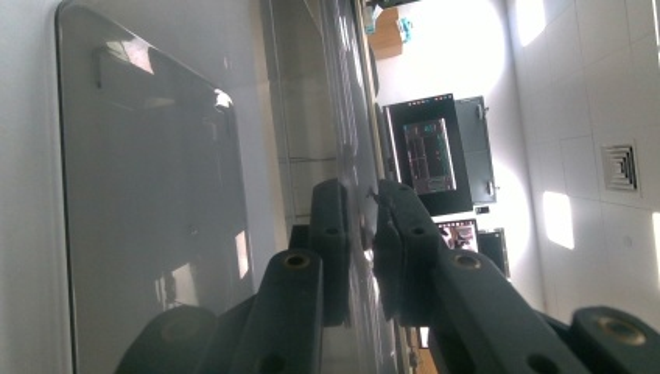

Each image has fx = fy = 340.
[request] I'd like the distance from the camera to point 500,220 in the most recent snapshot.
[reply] 3.94 m, roughly.
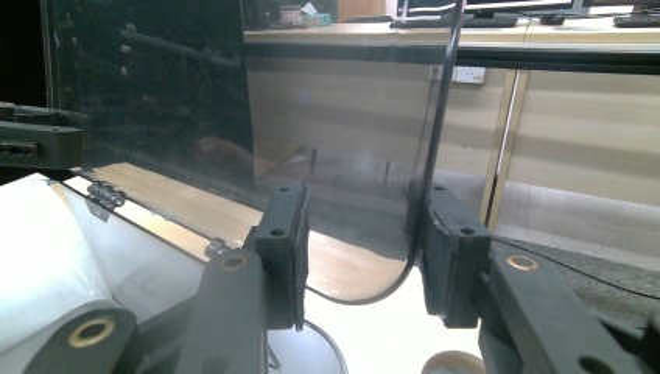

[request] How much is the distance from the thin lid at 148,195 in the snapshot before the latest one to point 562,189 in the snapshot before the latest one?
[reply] I'd say 3.98 m.
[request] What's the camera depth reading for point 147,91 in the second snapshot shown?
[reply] Looks like 0.18 m.
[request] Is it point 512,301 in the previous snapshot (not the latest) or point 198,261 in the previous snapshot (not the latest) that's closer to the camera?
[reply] Closer: point 512,301 in the previous snapshot (not the latest)
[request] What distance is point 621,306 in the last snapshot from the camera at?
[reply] It's roughly 1.03 m from the lens.
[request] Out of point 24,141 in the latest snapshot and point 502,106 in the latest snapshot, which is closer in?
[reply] Point 24,141 in the latest snapshot, by the look of it.
